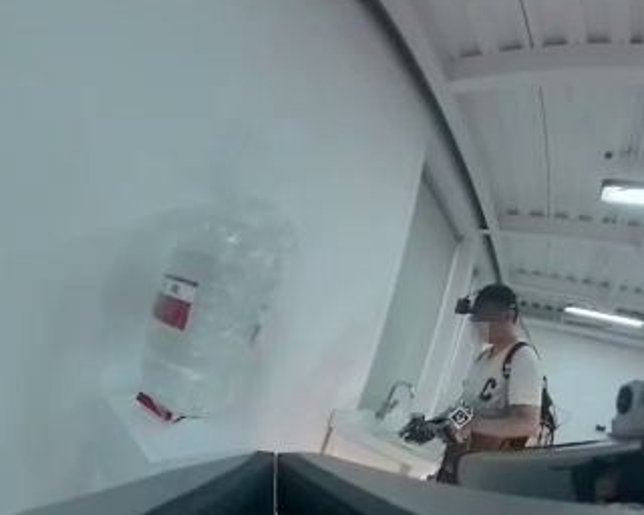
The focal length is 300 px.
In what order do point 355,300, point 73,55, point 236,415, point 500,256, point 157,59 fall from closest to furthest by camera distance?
point 73,55 < point 157,59 < point 236,415 < point 355,300 < point 500,256

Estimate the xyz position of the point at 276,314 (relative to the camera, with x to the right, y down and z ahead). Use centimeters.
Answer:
(-15.2, 19.3, 100.7)

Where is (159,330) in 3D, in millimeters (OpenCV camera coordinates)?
(-325, 143, 544)

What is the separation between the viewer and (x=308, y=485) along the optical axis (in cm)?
8.0

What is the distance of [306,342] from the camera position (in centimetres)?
114.6

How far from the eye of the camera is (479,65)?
5.437 ft

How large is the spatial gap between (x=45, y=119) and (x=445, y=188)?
8.817 feet

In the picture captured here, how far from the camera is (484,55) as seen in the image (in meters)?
1.65

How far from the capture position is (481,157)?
2.58m

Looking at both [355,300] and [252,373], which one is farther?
[355,300]

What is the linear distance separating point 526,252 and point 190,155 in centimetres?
446.2

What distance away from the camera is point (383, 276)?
1.61m

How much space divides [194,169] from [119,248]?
286mm

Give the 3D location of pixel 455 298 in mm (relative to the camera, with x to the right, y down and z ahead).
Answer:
(1446, 413, 3187)

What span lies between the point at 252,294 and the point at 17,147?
0.60 meters

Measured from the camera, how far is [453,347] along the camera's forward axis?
3177 mm

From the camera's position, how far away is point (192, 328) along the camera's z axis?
54.0cm

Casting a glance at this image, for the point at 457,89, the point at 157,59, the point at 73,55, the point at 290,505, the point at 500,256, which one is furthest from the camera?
the point at 500,256

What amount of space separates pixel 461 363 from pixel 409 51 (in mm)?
3505

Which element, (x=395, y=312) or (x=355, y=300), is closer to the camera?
(x=355, y=300)

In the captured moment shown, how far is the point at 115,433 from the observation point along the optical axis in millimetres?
472

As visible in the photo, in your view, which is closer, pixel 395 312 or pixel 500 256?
pixel 395 312

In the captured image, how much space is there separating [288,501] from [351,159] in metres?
1.33
